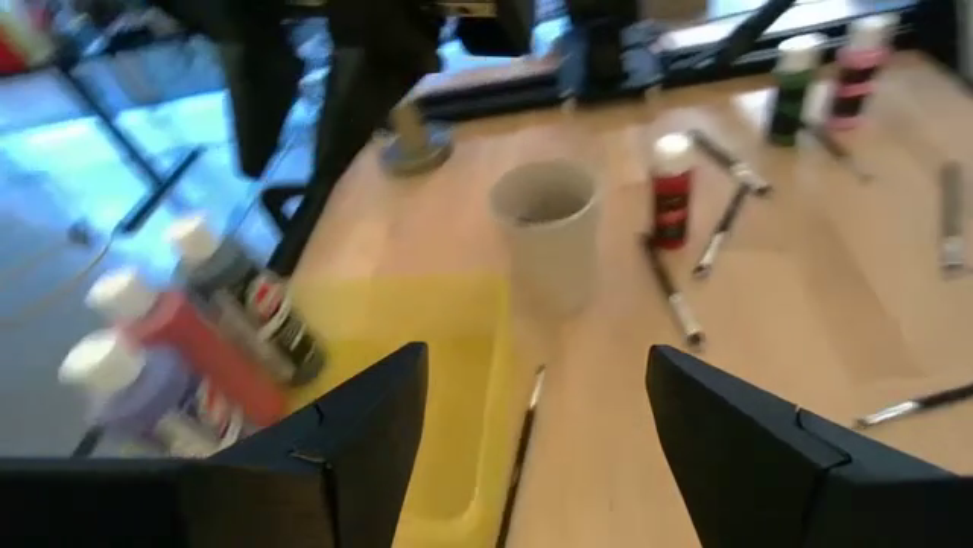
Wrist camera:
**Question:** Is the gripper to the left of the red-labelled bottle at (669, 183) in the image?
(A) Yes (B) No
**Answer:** A

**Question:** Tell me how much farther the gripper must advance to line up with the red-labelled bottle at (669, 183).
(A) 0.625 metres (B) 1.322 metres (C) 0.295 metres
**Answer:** C

